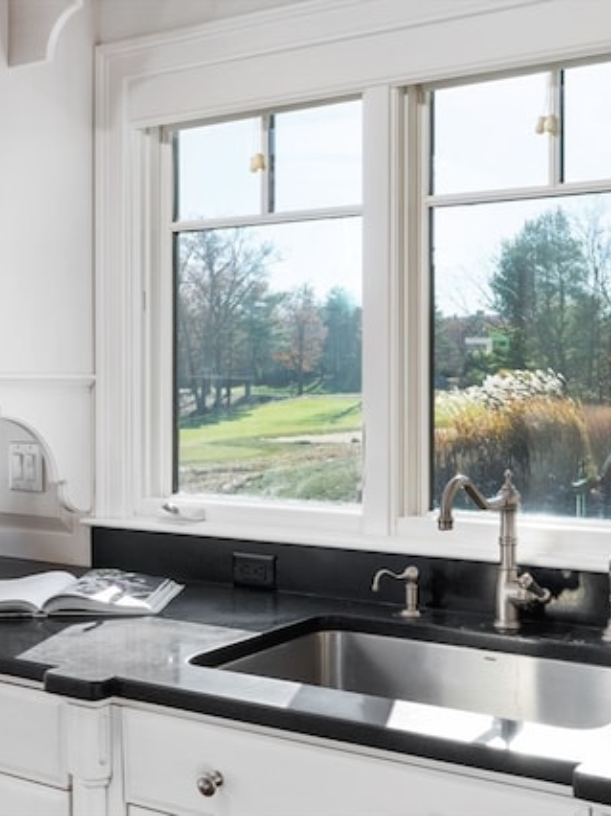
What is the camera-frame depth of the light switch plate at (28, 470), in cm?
270.9
